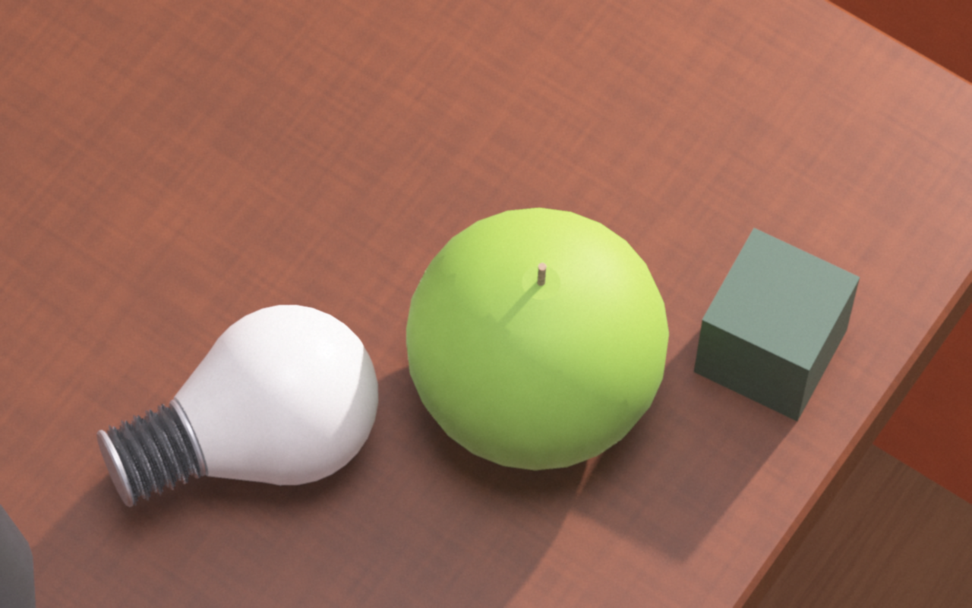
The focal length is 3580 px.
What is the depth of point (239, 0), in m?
1.191
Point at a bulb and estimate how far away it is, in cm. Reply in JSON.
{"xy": [254, 409], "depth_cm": 106.9}
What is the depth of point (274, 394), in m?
1.067
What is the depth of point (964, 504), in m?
1.995
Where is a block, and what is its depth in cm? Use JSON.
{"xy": [775, 324], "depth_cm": 109.9}
